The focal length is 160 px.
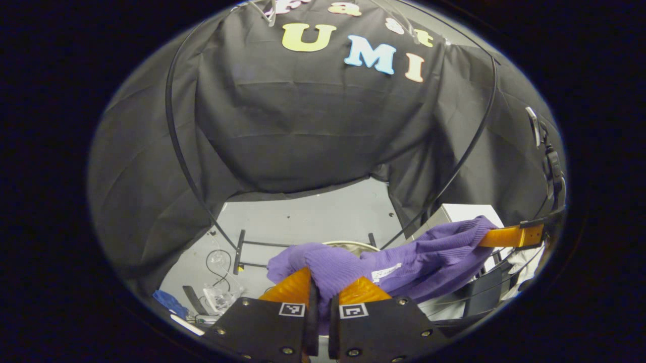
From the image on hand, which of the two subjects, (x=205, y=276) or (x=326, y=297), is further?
(x=205, y=276)

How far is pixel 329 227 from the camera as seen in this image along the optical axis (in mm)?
1131

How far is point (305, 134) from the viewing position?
1027 millimetres

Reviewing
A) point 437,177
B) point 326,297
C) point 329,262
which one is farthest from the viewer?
point 437,177

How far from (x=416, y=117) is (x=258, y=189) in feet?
4.814

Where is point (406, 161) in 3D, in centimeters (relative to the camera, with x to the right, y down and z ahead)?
(74.2, -22.9, 128.1)

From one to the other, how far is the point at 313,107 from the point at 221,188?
3.226ft

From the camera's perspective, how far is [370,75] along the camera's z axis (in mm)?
793

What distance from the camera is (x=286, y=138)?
1024mm

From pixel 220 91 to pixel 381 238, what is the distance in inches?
63.90

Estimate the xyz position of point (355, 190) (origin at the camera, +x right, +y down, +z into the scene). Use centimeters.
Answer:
(28.7, 6.5, 139.0)

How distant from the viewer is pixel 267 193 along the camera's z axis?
1.298 m

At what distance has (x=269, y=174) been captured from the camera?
1.199m

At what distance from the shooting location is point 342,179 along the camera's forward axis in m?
1.374

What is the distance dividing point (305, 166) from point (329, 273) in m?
1.114

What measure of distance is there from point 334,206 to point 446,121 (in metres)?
1.189

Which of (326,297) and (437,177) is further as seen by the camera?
(437,177)

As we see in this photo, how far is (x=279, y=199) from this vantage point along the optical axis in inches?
49.83

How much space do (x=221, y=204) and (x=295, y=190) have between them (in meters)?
0.661

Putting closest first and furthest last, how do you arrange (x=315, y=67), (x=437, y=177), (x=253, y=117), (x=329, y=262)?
(x=329, y=262) → (x=315, y=67) → (x=253, y=117) → (x=437, y=177)

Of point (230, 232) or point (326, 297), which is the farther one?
point (230, 232)

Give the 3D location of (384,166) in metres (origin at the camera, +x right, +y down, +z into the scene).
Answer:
(0.560, -0.181, 1.372)

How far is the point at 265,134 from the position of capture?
98.2cm
